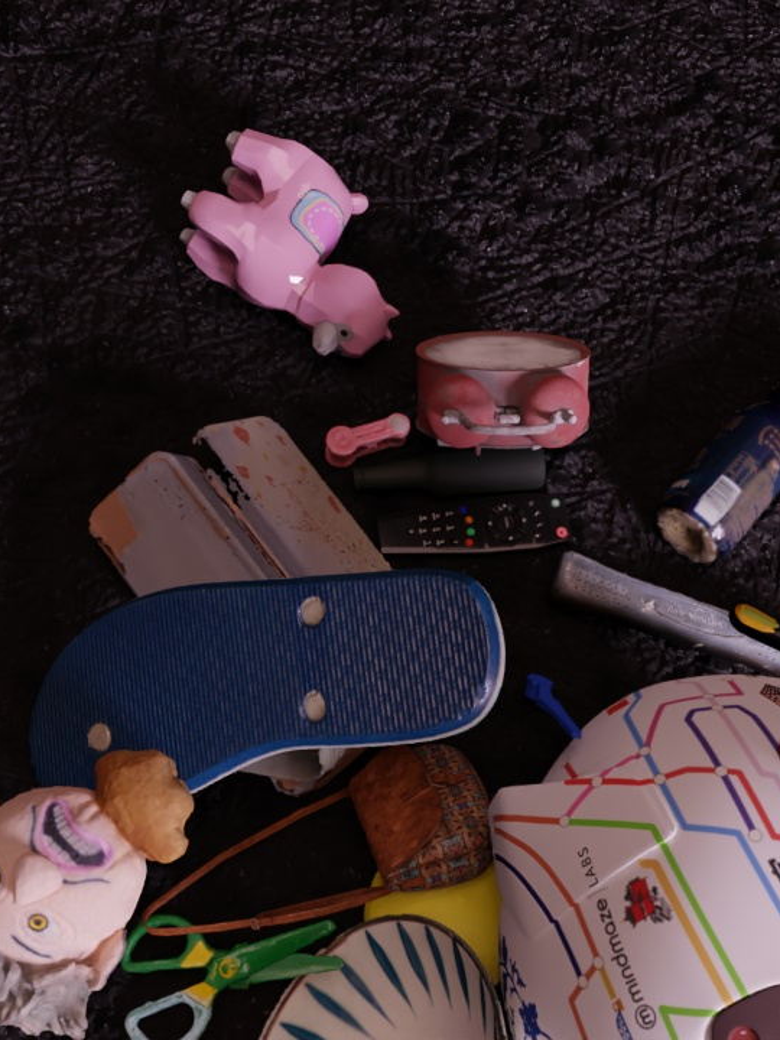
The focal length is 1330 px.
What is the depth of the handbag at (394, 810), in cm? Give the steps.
Edge pixels: (143, 911), (489, 832)
Real span across the line of sight ≈ 19.5 cm
Span in the image = √((489 - 143)² + (911 - 832)²) = 355 px
Depth = focal length × real span / span in the image = 1330 × 19.5 / 355 = 73.1 cm
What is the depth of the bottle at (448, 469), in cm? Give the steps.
Edge pixels: (352, 472), (546, 472)
Real span across the line of sight ≈ 12.5 cm
Span in the image = 546 - 352 = 194 px
Depth = focal length × real span / span in the image = 1330 × 12.5 / 194 = 85.7 cm
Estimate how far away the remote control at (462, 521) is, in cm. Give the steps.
Edge pixels: (377, 535), (569, 518)
Real span across the line of sight ≈ 12.3 cm
Span in the image = √((569 - 377)² + (535 - 518)²) = 193 px
Depth = focal length × real span / span in the image = 1330 × 12.3 / 193 = 84.8 cm
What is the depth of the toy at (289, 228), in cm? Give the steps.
Edge pixels: (184, 192), (391, 336)
Real span across the line of sight ≈ 16.7 cm
Span in the image = √((391 - 184)² + (336 - 192)²) = 252 px
Depth = focal length × real span / span in the image = 1330 × 16.7 / 252 = 88.1 cm
